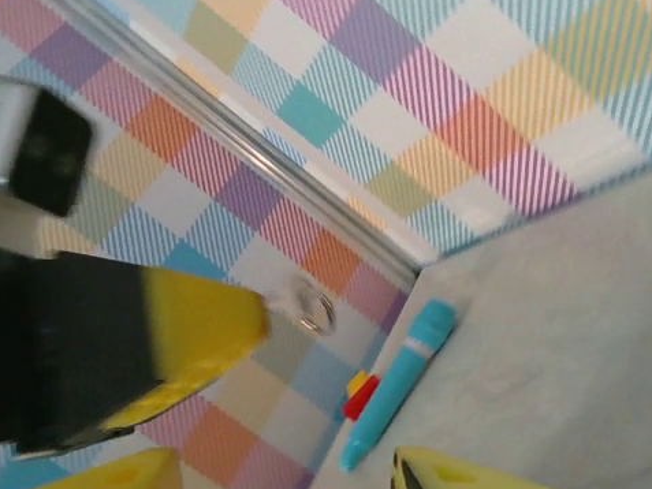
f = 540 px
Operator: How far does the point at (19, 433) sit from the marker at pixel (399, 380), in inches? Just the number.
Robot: 21.1
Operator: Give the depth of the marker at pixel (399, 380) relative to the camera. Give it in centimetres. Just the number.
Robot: 64.7
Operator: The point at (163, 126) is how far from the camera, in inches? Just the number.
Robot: 33.3
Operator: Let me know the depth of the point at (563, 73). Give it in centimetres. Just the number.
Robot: 58.3
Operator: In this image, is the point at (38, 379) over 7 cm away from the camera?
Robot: yes
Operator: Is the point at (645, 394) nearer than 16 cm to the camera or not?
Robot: no
